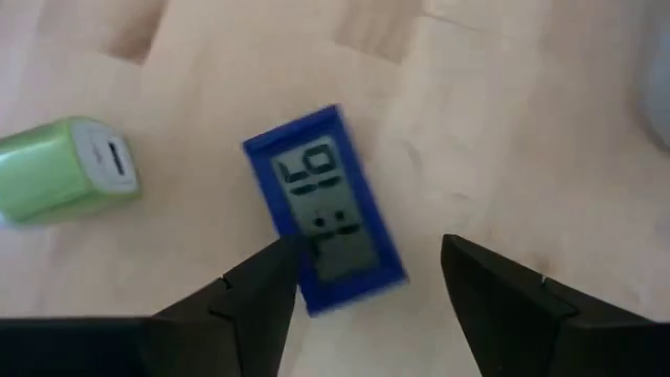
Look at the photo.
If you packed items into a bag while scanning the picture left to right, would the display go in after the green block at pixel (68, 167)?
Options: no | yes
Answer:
yes
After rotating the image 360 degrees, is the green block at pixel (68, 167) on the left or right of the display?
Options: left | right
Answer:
left
